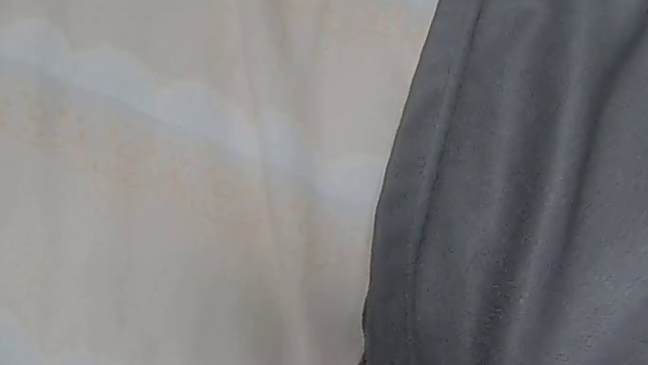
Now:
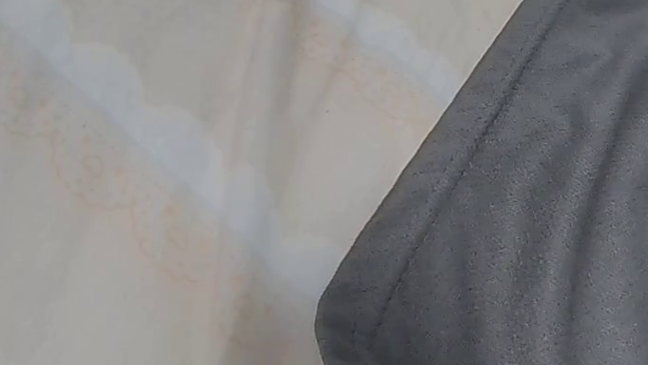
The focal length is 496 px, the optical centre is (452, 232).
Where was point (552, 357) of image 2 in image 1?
[598, 209]
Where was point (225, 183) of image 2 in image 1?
[255, 131]
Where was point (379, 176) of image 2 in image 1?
[391, 90]
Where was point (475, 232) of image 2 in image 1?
[493, 115]
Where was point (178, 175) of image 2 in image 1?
[210, 137]
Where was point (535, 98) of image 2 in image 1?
out of view
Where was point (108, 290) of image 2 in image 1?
[176, 256]
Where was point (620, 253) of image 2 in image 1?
[628, 107]
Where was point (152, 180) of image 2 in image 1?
[187, 148]
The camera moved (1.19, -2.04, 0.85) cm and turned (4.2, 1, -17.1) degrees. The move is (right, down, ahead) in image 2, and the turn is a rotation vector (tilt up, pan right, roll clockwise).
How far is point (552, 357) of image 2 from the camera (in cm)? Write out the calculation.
Match in image 1: (598, 209)
Lens distortion: small
With the camera's turn undone = (598, 209) rotated by (-4.2, -1, 17.1) degrees = (584, 287)
Shift in y = 287 - 357 = -70 px
Pixels from centre = 287 - 232 = 55 px
Depth = (focal length * move down - pixels from centre * move ahead) / shift = (496 * (-2.04) - 55 * 0.85) / (-70) = (-1011.84 - 46.75) / (-70) = -1058.59 / (-70) = 15.1 cm
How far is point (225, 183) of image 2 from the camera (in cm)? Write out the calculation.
Match in image 1: (255, 131)
Lens distortion: too large to triangulate
Depth ~ 12.2 cm
